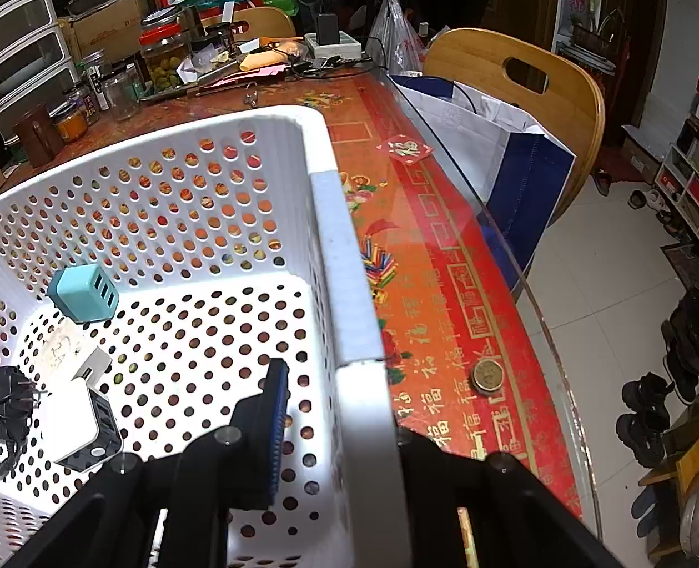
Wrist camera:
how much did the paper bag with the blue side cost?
can't tell the price from a photo.
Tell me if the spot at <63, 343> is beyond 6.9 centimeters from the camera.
yes
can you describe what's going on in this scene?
a white plastic basket with holes sits on a table with a red, gold-patterned cover, and a few small gadgets are inside it. jars and clutter fill the far end of the table, with wooden chairs around it. shoes are scattered on the tiled floor to the right.
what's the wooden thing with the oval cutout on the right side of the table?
it's a wooden chair with a rounded back and a handle-like hole in it.
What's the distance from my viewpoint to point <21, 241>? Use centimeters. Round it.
The estimated depth of point <21, 241> from the camera is 17 centimeters.
